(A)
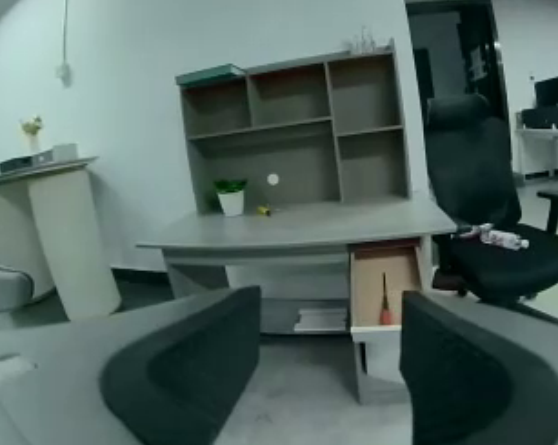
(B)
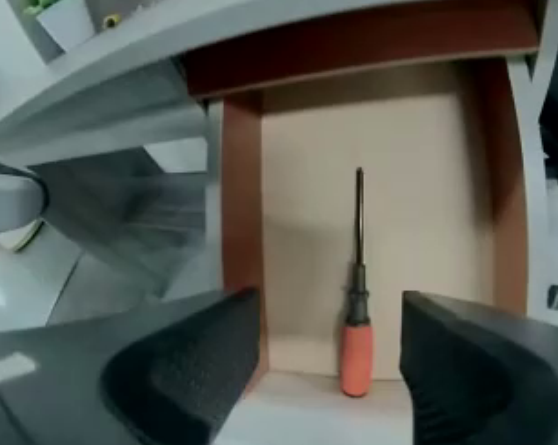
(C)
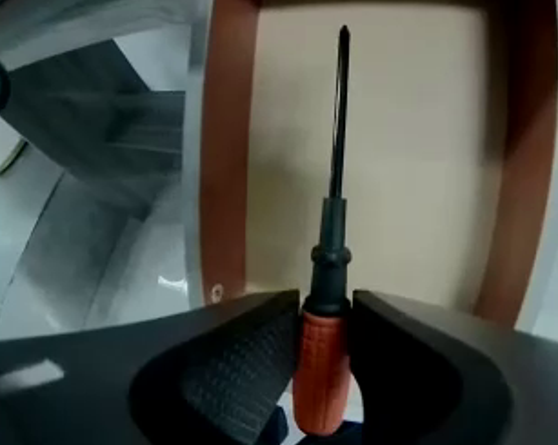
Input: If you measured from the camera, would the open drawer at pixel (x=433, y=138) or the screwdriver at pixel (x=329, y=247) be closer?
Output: the screwdriver
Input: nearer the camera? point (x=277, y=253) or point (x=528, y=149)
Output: point (x=528, y=149)
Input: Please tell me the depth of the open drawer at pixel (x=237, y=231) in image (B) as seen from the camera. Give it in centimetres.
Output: 19.6 cm
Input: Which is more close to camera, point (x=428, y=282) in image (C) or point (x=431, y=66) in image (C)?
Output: point (x=431, y=66) in image (C)
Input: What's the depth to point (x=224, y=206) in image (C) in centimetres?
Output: 18.5 cm
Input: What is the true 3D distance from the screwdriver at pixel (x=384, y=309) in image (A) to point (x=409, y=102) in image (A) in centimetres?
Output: 76.6 cm
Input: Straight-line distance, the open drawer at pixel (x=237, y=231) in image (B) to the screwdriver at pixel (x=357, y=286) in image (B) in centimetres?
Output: 9.2 cm
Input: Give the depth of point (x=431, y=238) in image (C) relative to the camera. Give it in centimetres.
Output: 16.6 cm
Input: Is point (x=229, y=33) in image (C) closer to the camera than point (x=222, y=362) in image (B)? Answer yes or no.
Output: no
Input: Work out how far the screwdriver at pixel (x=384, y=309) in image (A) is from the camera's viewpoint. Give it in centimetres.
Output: 70.8 cm
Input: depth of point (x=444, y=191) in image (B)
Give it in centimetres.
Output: 16.9 cm
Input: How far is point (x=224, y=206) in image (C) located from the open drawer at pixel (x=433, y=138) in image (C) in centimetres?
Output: 14.1 cm
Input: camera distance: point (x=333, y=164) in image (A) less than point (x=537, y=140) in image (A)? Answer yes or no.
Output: yes
